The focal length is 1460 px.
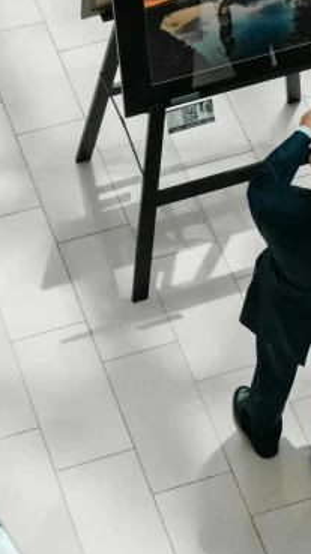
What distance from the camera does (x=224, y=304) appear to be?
5318 millimetres

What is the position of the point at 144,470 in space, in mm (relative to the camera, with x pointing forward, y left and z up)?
(4942, 34, -644)

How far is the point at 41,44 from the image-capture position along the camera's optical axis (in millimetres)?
6021

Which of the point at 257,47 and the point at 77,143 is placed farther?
the point at 77,143

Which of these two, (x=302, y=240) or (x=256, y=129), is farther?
(x=256, y=129)

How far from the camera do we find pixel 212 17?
4.61 meters

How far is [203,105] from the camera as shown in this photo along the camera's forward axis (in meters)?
5.07

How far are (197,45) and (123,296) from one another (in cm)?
109

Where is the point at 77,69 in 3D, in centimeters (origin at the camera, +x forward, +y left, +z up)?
(594, 32, 85)

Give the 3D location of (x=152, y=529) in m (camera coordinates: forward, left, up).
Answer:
(4.82, 0.01, -0.82)

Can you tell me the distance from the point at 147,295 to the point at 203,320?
23cm

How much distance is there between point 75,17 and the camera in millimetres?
6112

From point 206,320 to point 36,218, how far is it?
0.78m

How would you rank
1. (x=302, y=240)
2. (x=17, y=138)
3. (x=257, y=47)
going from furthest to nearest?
1. (x=17, y=138)
2. (x=257, y=47)
3. (x=302, y=240)

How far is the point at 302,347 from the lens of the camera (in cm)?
435

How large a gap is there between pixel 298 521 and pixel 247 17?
165cm

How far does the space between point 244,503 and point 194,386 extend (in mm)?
469

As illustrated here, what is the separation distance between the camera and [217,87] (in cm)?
478

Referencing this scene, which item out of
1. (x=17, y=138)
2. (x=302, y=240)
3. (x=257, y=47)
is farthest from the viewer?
(x=17, y=138)

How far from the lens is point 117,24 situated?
4499mm

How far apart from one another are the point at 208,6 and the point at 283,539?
1735mm

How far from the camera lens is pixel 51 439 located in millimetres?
5015

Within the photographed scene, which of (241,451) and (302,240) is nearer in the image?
(302,240)
